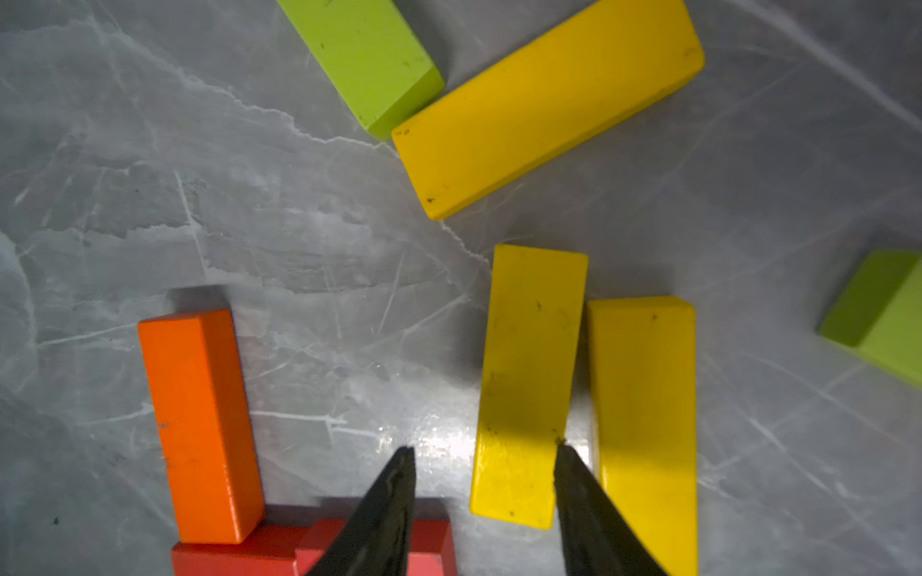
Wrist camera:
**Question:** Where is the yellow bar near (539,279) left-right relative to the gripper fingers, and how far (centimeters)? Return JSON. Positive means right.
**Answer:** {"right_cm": 2.0}

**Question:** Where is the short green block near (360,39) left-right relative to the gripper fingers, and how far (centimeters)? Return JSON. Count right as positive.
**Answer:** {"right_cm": -3.8}

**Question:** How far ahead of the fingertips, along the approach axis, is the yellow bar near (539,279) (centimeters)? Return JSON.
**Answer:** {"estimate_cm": 3.1}

